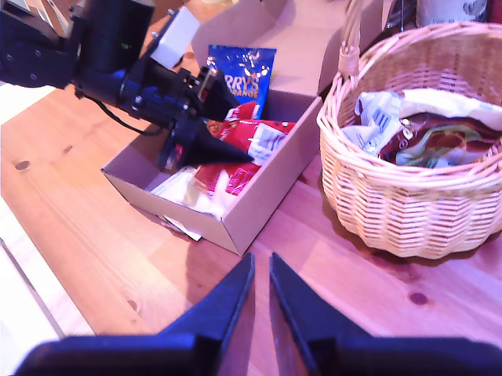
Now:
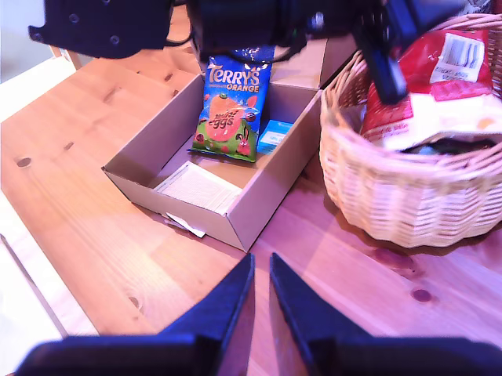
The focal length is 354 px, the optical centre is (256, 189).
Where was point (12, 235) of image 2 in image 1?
[10, 238]
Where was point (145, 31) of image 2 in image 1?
moved
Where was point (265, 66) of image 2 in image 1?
[265, 72]
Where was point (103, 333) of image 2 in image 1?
[101, 334]
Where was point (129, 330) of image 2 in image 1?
[127, 333]
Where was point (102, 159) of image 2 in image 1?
[101, 161]
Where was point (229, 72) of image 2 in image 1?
[229, 77]
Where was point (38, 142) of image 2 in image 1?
[36, 145]
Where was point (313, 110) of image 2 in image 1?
[311, 117]
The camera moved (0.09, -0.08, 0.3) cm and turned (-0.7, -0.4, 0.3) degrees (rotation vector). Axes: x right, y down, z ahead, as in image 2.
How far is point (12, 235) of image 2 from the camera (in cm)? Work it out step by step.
Same point in image 1: (10, 238)
Lens distortion: small
Corrected for the turn = (10, 238) rotated by (0.7, 0.4, -0.3) degrees = (14, 235)
Parallax in x = 14 - 12 = 2 px, too small to triangulate
Depth ≈ 49.6 cm
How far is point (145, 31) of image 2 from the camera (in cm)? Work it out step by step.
Same point in image 1: it moved, so can't triangulate
Depth ≈ 20.4 cm
